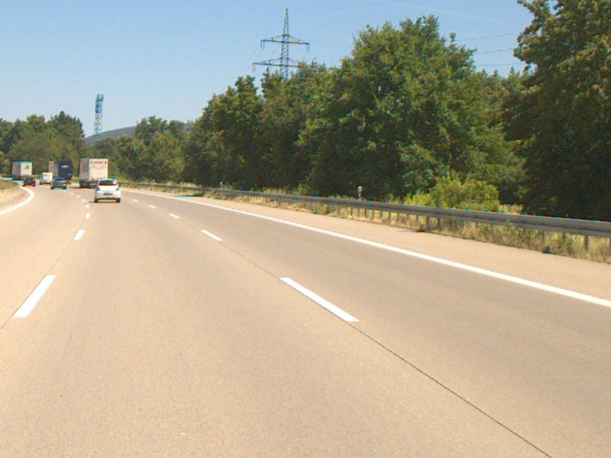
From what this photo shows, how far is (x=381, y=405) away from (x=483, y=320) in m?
5.65

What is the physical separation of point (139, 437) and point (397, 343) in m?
4.92

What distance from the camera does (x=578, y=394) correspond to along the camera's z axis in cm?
918

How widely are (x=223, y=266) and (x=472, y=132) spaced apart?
47769 millimetres

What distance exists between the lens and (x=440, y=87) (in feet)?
226

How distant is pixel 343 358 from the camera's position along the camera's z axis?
1060 centimetres

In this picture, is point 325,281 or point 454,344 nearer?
point 454,344

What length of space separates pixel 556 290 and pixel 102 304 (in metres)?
6.78

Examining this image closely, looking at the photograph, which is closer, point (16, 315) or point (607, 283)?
point (16, 315)

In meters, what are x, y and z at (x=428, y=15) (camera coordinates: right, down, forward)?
(7.09, -11.91, 70.97)

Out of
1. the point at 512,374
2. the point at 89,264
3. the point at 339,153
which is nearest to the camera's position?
the point at 512,374

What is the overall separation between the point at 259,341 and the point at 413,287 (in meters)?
6.60

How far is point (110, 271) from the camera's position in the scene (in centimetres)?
1987

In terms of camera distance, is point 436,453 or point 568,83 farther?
point 568,83

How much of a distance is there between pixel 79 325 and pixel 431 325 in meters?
3.75

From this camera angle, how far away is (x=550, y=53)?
38.0 m

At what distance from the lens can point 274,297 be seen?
15918 mm

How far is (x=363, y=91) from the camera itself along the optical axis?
67.8 metres

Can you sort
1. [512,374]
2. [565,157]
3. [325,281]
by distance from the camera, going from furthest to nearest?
[565,157] > [325,281] > [512,374]

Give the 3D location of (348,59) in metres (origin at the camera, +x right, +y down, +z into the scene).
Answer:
(2.37, -9.03, 67.58)

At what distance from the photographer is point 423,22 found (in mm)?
70851

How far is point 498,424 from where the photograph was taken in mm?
7895

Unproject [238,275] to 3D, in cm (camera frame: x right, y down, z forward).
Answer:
(-109, 71, 1962)
